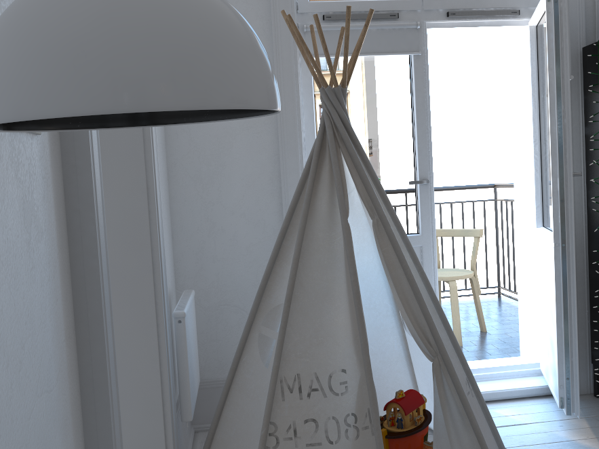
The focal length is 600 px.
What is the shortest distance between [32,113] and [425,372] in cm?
226

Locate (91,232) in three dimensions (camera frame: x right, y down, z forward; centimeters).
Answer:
(-37, 2, 107)

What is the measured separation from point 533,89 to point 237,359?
1969 millimetres

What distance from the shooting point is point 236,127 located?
273 centimetres

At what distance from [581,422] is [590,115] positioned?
139 cm

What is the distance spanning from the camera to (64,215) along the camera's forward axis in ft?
3.48

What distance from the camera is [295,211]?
2.15 meters

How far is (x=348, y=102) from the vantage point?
9.56 feet

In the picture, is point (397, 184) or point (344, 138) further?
point (397, 184)

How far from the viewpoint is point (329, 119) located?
2.08m

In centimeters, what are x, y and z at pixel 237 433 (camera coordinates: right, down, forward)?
(-21, 72, 207)

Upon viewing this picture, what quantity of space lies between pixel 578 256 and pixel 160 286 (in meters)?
2.04

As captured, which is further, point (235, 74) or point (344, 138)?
point (344, 138)

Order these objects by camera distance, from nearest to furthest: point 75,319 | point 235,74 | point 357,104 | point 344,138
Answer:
point 235,74
point 75,319
point 344,138
point 357,104

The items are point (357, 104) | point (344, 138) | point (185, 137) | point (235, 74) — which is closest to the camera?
point (235, 74)

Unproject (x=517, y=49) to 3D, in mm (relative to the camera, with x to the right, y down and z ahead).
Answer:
(1195, -958, 3281)

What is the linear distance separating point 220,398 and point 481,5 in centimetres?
221

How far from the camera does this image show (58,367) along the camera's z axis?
38.2 inches

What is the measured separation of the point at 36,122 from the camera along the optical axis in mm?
460

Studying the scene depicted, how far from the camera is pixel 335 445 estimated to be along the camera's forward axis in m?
1.83

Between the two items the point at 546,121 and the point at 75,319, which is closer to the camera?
the point at 75,319

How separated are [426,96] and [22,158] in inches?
93.5

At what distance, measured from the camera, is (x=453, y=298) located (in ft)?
12.6
